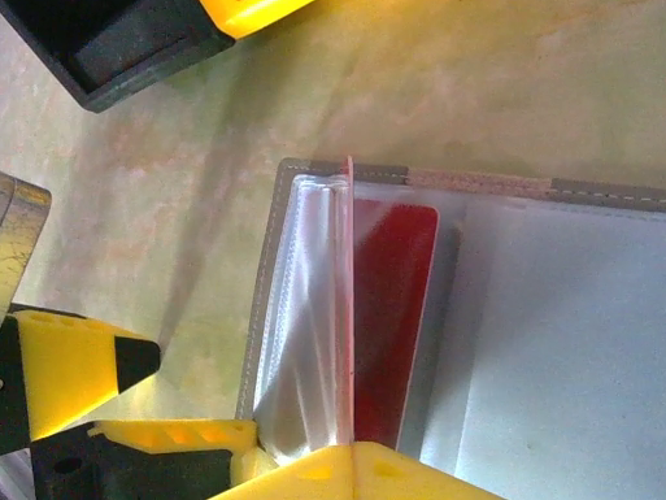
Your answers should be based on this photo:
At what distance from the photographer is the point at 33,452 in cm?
12.5

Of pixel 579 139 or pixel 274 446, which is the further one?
pixel 274 446

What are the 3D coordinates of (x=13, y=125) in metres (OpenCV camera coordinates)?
(-0.285, -0.111, 0.458)

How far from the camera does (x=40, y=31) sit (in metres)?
0.237

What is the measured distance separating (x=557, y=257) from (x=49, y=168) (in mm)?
377

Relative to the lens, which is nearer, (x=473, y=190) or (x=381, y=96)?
(x=473, y=190)

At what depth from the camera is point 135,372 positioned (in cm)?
23.2

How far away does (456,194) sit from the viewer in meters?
0.135

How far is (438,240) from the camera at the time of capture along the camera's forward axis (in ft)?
0.435

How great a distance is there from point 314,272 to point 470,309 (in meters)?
0.053

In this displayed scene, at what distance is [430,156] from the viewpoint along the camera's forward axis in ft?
0.487

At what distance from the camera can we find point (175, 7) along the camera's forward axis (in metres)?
0.180

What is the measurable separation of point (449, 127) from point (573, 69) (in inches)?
1.37

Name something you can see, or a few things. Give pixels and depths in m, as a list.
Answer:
- flat grey stitched card holder (600,350): 0.103 m
- thin reddish-brown credit card (388,300): 0.139 m

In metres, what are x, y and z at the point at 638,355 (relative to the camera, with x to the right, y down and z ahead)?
(0.061, 0.021, 0.098)

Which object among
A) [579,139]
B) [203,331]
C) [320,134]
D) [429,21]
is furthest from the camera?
[203,331]

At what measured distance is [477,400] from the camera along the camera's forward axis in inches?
4.71

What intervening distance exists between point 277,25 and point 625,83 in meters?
0.139
